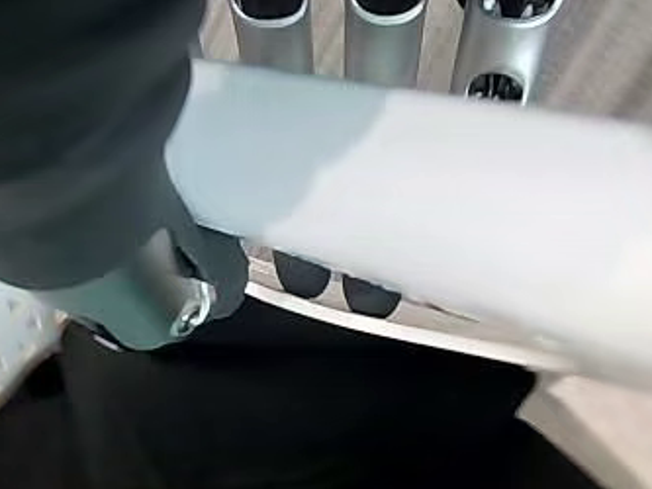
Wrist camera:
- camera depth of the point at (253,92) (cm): 9
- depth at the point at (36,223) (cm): 7
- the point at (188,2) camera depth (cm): 7
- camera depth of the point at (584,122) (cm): 8
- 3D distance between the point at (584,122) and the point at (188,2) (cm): 5
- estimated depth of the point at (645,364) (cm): 7
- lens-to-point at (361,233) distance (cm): 8
